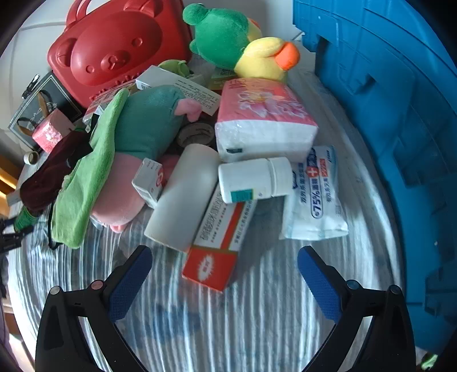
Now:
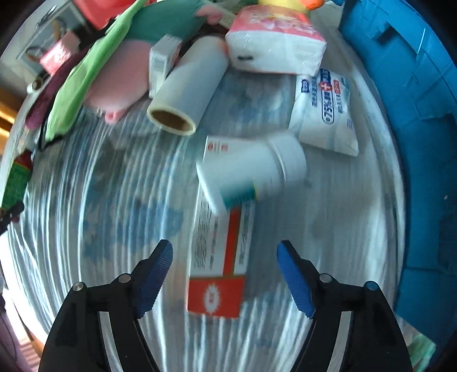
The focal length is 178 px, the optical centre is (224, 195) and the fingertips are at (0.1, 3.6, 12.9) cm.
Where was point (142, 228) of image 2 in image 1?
[167, 327]
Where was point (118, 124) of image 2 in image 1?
[124, 234]
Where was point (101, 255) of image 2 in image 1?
[134, 344]
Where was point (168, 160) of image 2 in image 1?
[179, 272]
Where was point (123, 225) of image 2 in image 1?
[150, 324]
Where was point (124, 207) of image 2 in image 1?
[148, 310]
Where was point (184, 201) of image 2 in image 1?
[199, 306]
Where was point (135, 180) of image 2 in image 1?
[152, 289]
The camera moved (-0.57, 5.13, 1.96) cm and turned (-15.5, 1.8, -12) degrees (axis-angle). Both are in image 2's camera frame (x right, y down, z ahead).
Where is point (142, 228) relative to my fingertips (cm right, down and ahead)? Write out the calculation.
In image 1: (167, 327)
Lens distortion: too large to triangulate
Depth ≈ 15.6 cm
Right of the camera ≈ -7.9 cm
Down from the camera ≈ 3.2 cm
From the fingertips = (right, down, depth) - fingertips = (-7.9, 3.2, 15.6) - (0.1, 3.6, 12.9) = (-8.0, -0.4, 2.7) cm
Would closing now pinch that exact spot? no
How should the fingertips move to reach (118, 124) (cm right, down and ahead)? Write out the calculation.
In image 1: (124, 234)
Lens distortion: too large to triangulate
Depth ≈ 17.6 cm
Right of the camera ≈ -13.0 cm
Down from the camera ≈ -8.6 cm
From the fingertips = (right, down, depth) - fingertips = (-13.0, -8.6, 17.6) - (0.1, 3.6, 12.9) = (-13.1, -12.2, 4.7) cm
Would closing now pinch that exact spot? no
